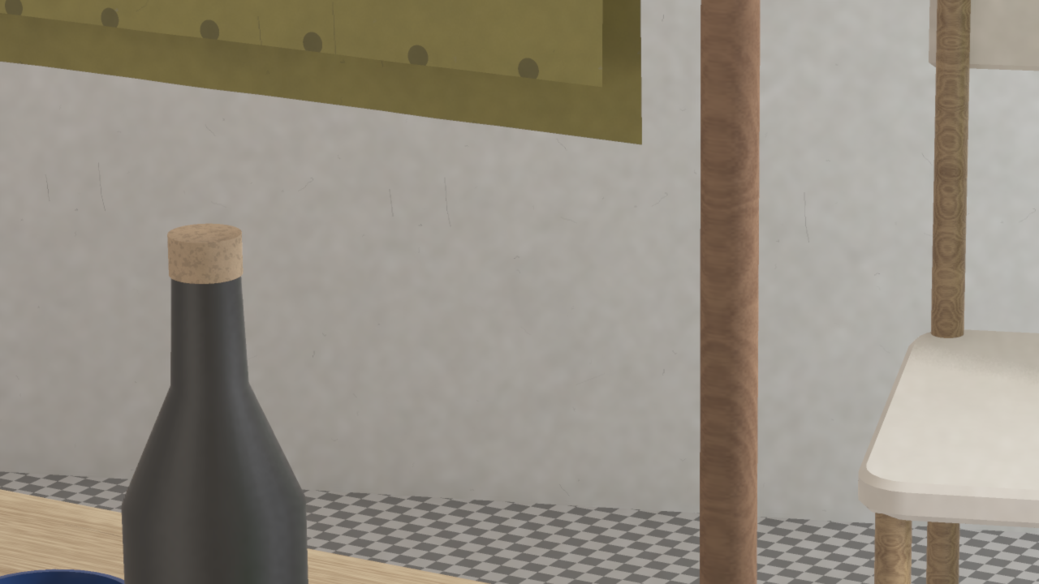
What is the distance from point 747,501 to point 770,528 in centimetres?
250.3

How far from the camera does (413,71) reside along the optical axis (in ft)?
5.821

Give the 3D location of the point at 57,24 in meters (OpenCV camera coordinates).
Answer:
(-0.222, -0.128, 1.876)

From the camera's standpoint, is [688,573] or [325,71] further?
[688,573]

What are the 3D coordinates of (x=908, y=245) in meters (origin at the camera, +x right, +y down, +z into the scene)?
(0.411, -0.049, 4.124)

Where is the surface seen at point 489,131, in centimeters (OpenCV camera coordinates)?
(-3.2, -17.2, 418.6)

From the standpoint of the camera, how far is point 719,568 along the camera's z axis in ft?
5.641

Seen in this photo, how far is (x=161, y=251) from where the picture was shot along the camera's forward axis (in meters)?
4.304

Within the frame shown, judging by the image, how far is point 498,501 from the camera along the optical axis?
4300 mm

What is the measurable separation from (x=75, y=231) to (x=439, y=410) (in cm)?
44.9

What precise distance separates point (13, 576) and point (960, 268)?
162.0 cm

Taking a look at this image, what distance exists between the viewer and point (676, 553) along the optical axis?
4132 mm

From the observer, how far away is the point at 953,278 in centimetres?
327.3

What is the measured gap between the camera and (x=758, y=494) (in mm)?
4235

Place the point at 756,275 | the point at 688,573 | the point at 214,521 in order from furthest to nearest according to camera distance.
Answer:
the point at 688,573, the point at 756,275, the point at 214,521

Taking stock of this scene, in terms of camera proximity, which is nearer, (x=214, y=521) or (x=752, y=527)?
(x=214, y=521)

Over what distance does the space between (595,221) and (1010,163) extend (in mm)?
450

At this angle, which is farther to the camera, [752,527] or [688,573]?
[688,573]

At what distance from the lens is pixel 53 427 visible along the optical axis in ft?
14.401

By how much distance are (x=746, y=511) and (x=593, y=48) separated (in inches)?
8.46

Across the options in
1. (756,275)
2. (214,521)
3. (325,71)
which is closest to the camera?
(214,521)

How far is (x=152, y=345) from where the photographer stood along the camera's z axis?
4.337 m

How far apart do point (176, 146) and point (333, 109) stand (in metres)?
0.185
